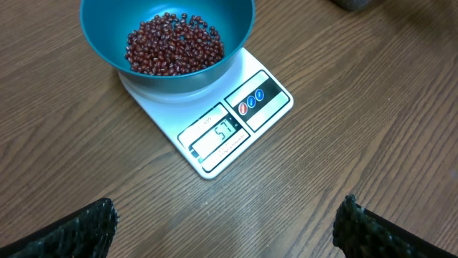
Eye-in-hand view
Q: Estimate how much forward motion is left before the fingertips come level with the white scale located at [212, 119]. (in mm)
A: The white scale located at [212, 119] is 181 millimeters ahead.
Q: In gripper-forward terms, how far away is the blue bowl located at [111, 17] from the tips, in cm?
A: 21.5 centimeters forward.
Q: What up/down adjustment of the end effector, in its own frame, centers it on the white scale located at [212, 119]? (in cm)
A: The up/down move of the end effector in its own frame that lines it up with the white scale located at [212, 119] is 3.8 centimeters down.
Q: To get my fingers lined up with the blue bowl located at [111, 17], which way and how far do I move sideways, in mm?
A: Probably 132 millimeters to the left.
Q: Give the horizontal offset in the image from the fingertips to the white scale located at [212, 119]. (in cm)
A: Roughly 2.1 centimeters to the left.
